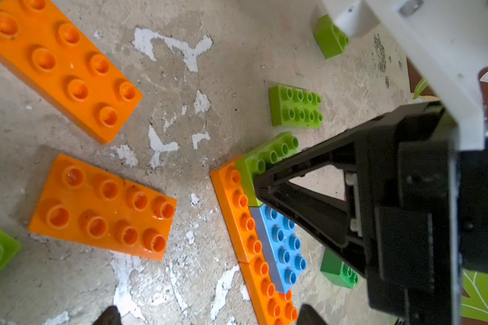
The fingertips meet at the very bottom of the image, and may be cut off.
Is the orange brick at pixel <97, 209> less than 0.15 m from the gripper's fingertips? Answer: yep
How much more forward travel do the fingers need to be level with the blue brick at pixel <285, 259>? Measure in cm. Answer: 8.3 cm
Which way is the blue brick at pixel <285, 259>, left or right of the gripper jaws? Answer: right
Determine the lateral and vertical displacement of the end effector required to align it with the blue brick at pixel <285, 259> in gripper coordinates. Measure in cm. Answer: right: 5.2 cm / down: 5.5 cm
